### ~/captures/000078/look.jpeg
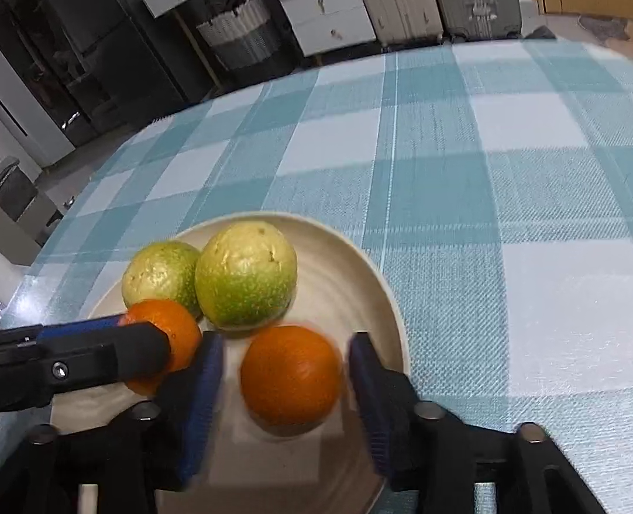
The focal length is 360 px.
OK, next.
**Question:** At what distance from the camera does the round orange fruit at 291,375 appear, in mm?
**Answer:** The round orange fruit at 291,375 has a depth from the camera of 113 millimeters.

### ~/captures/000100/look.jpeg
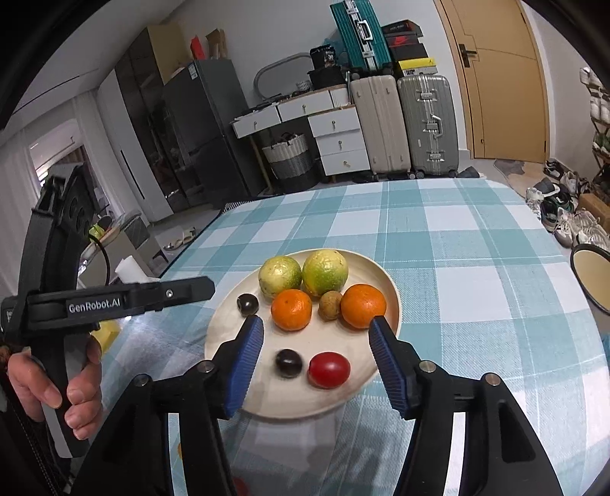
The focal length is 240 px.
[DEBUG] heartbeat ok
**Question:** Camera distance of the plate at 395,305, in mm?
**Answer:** The range from the camera to the plate at 395,305 is 199 millimeters.

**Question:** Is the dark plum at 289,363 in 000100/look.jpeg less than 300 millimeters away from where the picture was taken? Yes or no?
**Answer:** yes

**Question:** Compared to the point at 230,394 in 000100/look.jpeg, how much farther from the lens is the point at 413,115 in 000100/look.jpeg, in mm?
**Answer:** The depth gap between the point at 230,394 in 000100/look.jpeg and the farther point at 413,115 in 000100/look.jpeg is 1243 millimeters.

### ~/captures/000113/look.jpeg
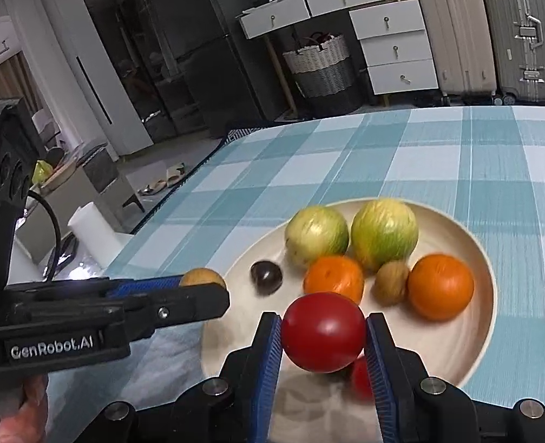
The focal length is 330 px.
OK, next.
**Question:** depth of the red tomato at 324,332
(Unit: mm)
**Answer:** From the viewpoint of this photo, the red tomato at 324,332 is 112 millimeters away.

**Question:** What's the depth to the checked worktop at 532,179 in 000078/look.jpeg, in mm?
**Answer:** The checked worktop at 532,179 in 000078/look.jpeg has a depth from the camera of 189 millimeters.

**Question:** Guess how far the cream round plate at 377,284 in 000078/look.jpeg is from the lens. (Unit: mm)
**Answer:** The photo places the cream round plate at 377,284 in 000078/look.jpeg at a depth of 146 millimeters.

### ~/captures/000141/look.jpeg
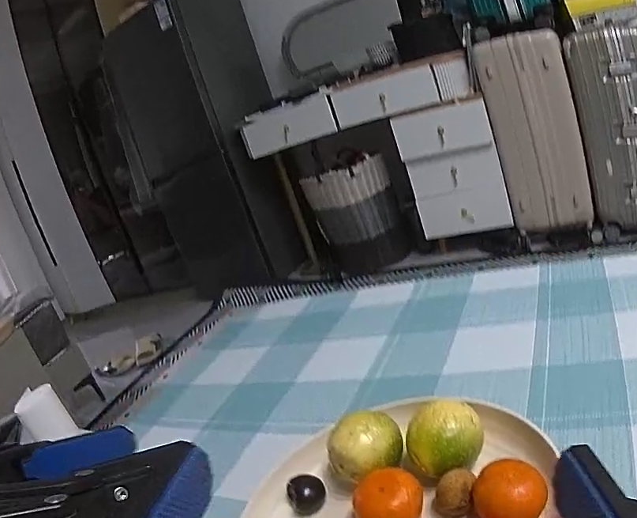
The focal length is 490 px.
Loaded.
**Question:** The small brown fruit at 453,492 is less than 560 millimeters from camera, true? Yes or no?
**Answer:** yes

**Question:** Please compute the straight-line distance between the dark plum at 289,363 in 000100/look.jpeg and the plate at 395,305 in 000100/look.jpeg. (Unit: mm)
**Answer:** In the real scene, the dark plum at 289,363 in 000100/look.jpeg and the plate at 395,305 in 000100/look.jpeg are separated by 105 millimeters, point to point.

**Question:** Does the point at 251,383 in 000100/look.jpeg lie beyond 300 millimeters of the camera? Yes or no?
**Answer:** no

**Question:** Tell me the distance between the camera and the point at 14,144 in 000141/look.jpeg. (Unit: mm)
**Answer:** The depth at the point at 14,144 in 000141/look.jpeg is 2893 millimeters.

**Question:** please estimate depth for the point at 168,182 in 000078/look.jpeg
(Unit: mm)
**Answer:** The range from the camera to the point at 168,182 in 000078/look.jpeg is 351 millimeters.

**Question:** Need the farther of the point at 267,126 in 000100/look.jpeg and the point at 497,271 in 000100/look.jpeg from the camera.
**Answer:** Between the point at 267,126 in 000100/look.jpeg and the point at 497,271 in 000100/look.jpeg, the greater distance from the camera belongs to the point at 267,126 in 000100/look.jpeg.

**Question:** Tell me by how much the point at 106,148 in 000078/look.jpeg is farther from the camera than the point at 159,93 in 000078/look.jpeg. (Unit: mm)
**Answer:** The point at 106,148 in 000078/look.jpeg sits deeper in the scene than the point at 159,93 in 000078/look.jpeg, by 354 millimeters.

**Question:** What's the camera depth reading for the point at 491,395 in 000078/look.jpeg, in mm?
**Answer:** Looking through the camera, the point at 491,395 in 000078/look.jpeg is about 129 millimeters away.

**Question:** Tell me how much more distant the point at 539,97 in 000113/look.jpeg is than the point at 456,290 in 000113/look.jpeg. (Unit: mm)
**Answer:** Behind the point at 456,290 in 000113/look.jpeg, at a greater camera distance, sits the point at 539,97 in 000113/look.jpeg, by 1048 millimeters.

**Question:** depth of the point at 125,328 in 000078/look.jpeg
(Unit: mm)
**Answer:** The distance between the camera and the point at 125,328 in 000078/look.jpeg comes out to 115 millimeters.

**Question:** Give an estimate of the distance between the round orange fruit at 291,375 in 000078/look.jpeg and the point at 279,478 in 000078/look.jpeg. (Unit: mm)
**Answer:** The round orange fruit at 291,375 in 000078/look.jpeg and the point at 279,478 in 000078/look.jpeg sit about 58 millimeters from each other.

